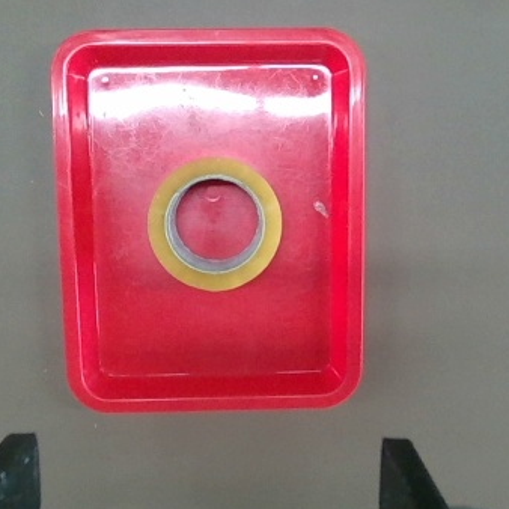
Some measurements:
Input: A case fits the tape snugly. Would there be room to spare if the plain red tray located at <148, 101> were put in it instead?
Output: No.
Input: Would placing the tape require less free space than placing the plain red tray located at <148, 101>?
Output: Yes.
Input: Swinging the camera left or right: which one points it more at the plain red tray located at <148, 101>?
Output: Left.
